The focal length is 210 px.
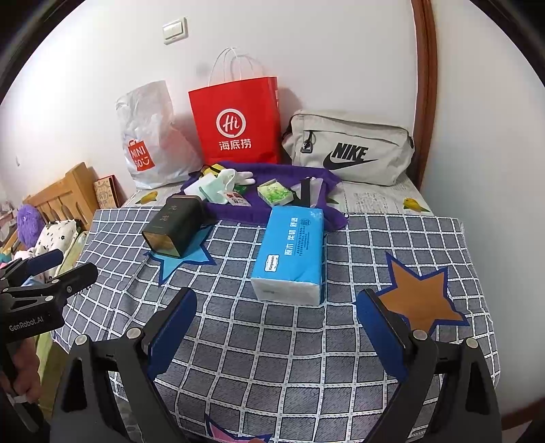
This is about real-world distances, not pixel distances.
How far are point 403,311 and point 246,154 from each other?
53.6cm

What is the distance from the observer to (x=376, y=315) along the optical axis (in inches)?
3.25

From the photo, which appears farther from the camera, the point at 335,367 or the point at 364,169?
the point at 364,169

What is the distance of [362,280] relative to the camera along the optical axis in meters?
0.300

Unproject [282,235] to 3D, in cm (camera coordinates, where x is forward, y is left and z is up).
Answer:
(30.6, -0.8, -0.5)

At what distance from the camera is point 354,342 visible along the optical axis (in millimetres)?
217

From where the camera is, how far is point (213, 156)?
1.925 ft

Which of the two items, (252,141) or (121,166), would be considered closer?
(252,141)

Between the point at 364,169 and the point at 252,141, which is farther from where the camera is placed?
the point at 252,141

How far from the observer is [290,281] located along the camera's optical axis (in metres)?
0.250

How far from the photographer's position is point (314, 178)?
1.607 ft

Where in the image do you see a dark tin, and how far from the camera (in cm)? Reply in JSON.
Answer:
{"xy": [174, 230], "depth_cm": 34.0}

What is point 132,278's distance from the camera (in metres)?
0.315

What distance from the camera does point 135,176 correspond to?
56.0 cm

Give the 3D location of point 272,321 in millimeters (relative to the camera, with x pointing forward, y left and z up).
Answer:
(263, 6, -120)

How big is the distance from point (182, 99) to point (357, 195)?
0.637 metres

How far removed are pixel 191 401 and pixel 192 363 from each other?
0.055 metres

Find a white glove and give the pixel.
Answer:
(235, 179)

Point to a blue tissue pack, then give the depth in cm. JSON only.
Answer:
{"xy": [291, 252], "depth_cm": 27.8}

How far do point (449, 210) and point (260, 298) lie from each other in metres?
0.608

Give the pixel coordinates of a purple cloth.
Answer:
(273, 204)
